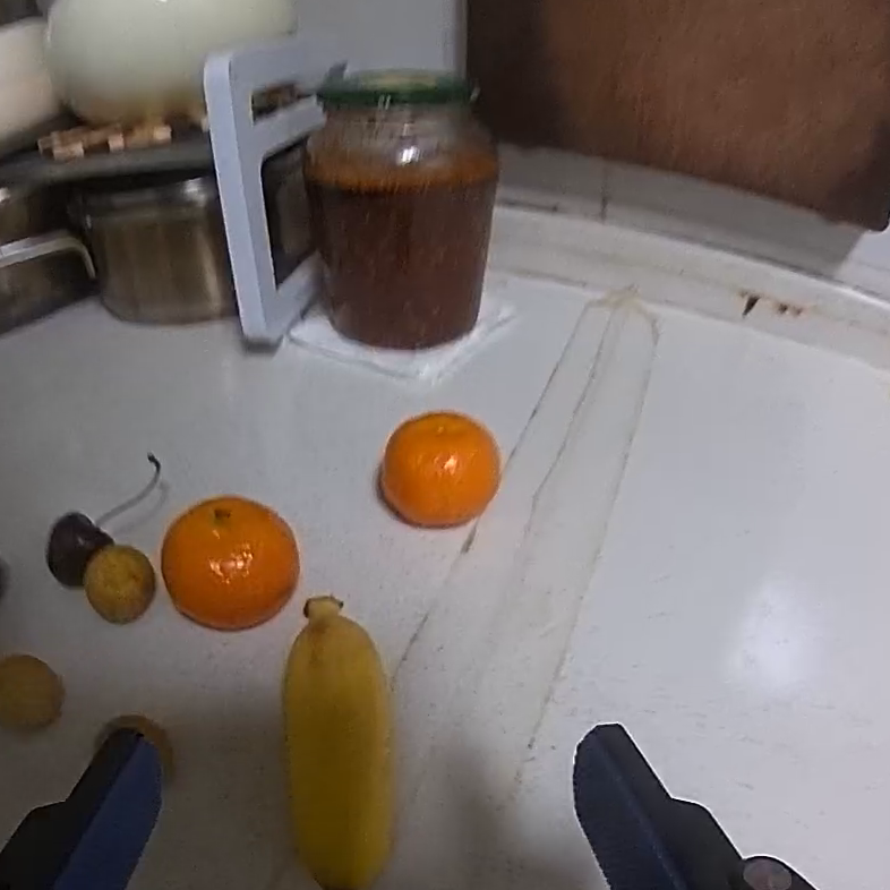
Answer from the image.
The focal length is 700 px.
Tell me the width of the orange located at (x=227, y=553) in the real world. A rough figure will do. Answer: 5 cm
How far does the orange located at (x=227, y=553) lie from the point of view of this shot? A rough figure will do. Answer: 23 cm
